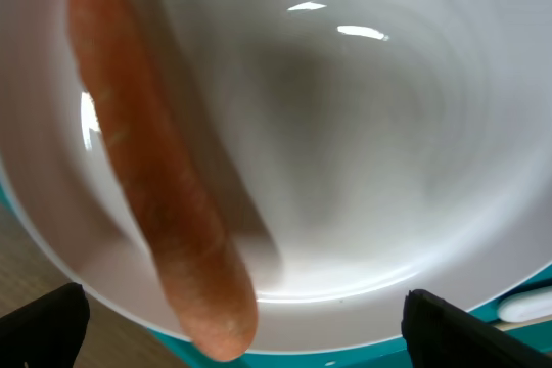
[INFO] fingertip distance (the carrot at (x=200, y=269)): 2 cm
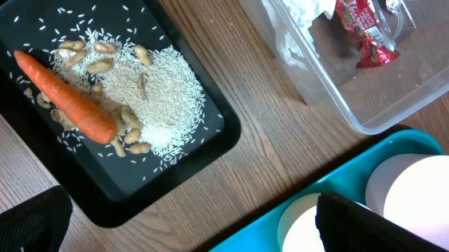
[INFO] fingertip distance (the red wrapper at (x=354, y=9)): 26 cm
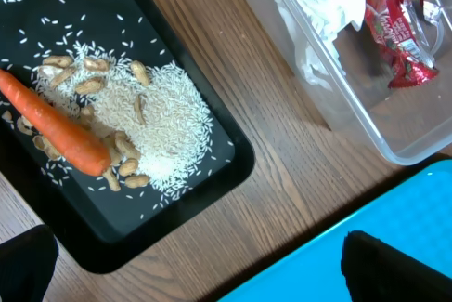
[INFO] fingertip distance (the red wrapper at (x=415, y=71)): 24 cm
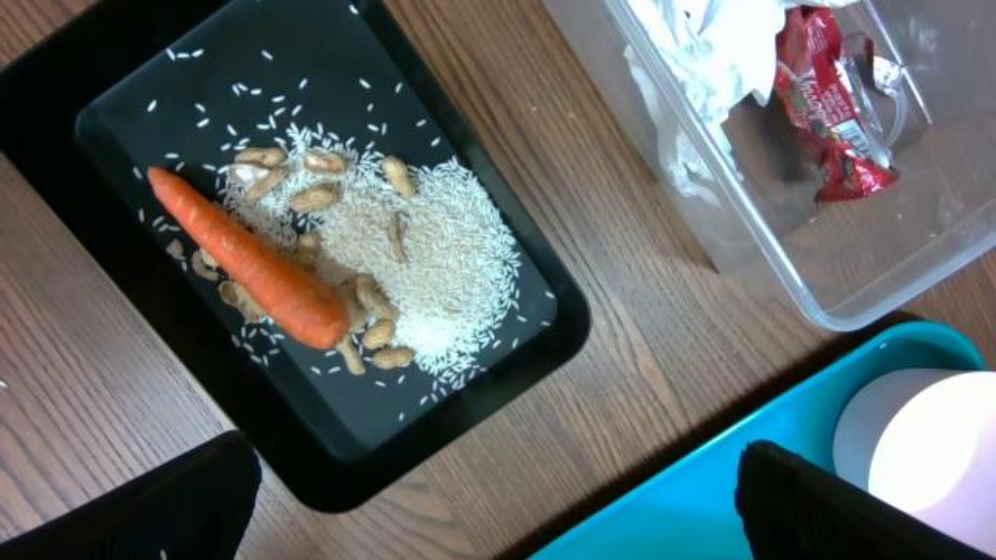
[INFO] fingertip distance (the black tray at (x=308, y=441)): 24 cm
